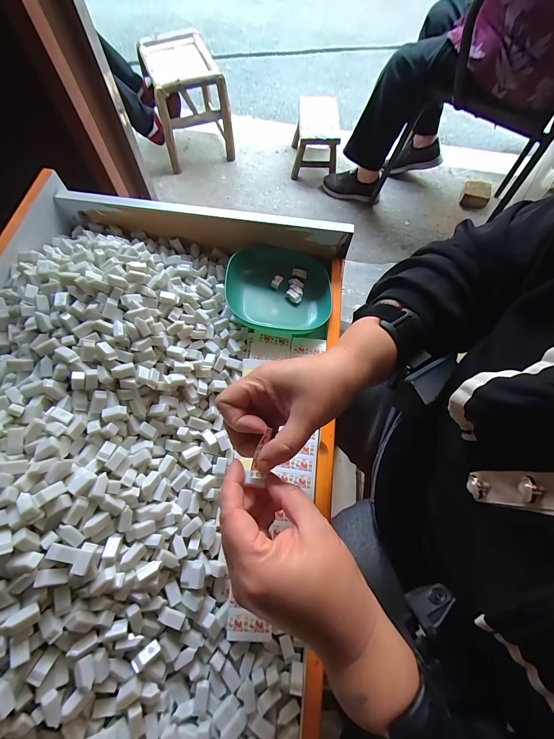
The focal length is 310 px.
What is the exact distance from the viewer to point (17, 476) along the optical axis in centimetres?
25.0

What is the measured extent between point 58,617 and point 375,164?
1533mm

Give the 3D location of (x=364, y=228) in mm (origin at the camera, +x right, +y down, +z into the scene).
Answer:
(362, -583, 1261)

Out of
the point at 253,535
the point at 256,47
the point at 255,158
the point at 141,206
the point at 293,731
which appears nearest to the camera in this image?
the point at 253,535

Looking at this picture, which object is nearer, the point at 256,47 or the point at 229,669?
the point at 229,669

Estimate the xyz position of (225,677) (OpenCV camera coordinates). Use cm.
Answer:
(-4.5, 27.0, 26.8)

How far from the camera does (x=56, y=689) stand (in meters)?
0.229

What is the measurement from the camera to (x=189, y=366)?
1.111 ft

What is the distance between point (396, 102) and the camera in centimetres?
101.5

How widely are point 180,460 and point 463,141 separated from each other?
2.043 metres

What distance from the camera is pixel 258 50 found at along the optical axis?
5.323 feet

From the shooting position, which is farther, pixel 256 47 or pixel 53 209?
pixel 256 47

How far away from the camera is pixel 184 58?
43.39 inches

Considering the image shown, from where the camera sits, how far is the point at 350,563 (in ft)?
0.633

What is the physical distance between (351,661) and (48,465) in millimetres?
259

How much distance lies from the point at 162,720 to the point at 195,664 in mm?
41

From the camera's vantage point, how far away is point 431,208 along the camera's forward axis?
1379 mm

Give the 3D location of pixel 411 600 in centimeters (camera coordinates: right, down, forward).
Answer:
(9.3, 15.9, 21.0)

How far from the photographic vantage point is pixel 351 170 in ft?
4.187

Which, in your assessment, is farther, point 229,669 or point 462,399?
point 229,669

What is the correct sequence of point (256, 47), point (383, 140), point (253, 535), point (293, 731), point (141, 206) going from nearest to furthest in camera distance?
1. point (253, 535)
2. point (293, 731)
3. point (141, 206)
4. point (383, 140)
5. point (256, 47)

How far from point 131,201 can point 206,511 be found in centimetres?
38.5

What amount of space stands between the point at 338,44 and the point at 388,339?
234.1 cm
